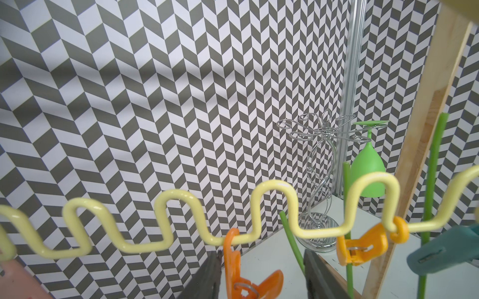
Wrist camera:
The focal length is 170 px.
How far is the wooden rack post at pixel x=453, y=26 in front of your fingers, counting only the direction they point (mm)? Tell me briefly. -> That'd be 148 millimeters.
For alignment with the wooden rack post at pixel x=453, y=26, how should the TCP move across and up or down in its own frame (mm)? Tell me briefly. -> That's 203 millimeters to the right and 127 millimeters up.
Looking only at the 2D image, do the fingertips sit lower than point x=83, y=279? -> No.
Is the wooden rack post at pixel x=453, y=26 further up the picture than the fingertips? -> Yes.
